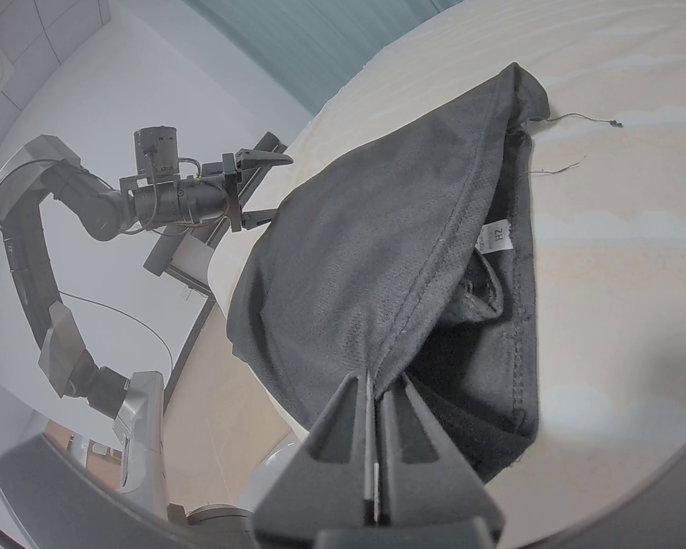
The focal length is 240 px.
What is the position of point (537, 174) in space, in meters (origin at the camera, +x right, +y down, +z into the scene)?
(0.108, -0.054, 0.100)

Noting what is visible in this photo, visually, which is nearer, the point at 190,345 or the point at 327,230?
the point at 327,230

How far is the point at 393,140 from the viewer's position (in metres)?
0.17

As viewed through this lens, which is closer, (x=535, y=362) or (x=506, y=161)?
(x=535, y=362)

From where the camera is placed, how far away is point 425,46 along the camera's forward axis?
16.36 inches

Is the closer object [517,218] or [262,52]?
[517,218]

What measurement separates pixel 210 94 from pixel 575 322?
271.8 centimetres

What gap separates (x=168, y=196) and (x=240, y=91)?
7.491 feet

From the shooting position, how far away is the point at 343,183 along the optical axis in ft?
0.66

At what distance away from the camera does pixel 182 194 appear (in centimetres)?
25.5

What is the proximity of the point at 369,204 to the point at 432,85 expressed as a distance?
0.810 ft

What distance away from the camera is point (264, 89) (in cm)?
185.0

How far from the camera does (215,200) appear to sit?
0.902 ft

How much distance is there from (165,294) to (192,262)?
47.6 centimetres

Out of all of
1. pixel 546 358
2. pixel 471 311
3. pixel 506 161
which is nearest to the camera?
pixel 546 358

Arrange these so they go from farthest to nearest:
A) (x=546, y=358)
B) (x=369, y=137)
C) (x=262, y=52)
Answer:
(x=262, y=52) → (x=369, y=137) → (x=546, y=358)

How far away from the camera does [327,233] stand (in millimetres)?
178

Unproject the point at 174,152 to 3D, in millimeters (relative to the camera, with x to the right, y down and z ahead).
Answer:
(-212, -142, 241)

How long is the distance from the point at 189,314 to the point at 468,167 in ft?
9.00

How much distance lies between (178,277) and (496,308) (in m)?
2.51

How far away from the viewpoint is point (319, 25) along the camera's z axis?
1.19 meters

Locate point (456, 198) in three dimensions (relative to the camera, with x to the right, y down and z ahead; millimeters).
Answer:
(55, -36, 104)

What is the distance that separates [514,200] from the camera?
10.3 cm
